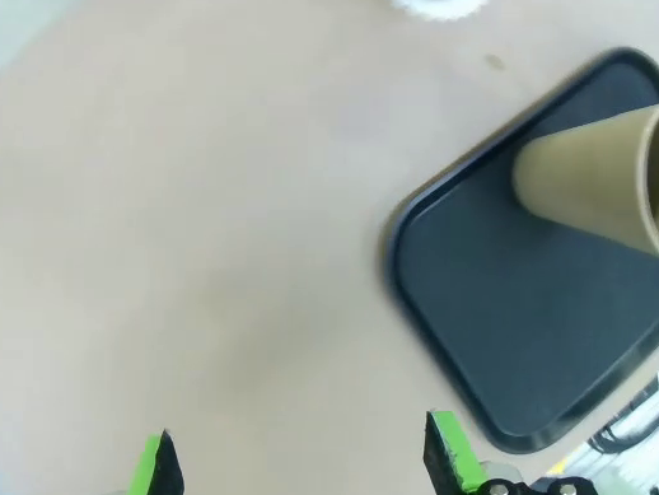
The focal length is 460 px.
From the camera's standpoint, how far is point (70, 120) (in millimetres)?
301

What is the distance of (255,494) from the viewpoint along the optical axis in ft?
1.176

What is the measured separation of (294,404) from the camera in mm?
349

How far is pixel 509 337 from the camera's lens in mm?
357

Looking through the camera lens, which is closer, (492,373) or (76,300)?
(76,300)

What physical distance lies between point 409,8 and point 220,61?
14.7 cm

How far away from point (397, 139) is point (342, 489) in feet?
0.966

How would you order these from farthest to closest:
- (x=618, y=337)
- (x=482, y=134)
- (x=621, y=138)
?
(x=618, y=337)
(x=482, y=134)
(x=621, y=138)

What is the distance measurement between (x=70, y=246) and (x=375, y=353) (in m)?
0.251

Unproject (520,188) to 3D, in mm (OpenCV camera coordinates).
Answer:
(146, -46, 329)

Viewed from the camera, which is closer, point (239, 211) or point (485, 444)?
point (239, 211)

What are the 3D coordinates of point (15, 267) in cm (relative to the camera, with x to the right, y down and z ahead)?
(-25.2, 1.3, 31.1)

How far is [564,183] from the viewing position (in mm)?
262

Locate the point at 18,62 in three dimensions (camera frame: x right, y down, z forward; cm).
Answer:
(-24.6, -15.3, 28.8)

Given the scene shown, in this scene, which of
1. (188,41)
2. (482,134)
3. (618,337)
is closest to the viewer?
(188,41)

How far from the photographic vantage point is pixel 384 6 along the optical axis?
0.314 metres

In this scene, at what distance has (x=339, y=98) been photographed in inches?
12.64

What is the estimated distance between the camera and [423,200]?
323mm

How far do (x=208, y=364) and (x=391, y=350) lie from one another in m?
0.143

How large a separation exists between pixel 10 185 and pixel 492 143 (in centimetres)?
37.4

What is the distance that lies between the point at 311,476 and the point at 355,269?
0.603 ft

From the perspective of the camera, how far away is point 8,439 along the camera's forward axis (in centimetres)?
32.9

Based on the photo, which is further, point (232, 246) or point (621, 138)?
point (232, 246)
